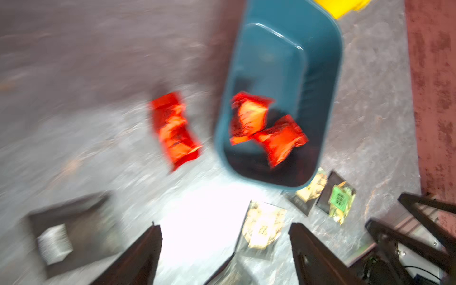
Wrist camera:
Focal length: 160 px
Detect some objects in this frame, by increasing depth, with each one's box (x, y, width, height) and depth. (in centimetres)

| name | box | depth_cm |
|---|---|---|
| red candy wrapper packet | [150, 92, 52, 79] | 19.1 |
| red candy wrapper packet | [230, 91, 45, 54] | 21.7 |
| red candy wrapper packet | [252, 115, 57, 53] | 23.3 |
| blue plastic bin | [214, 0, 129, 191] | 28.3 |

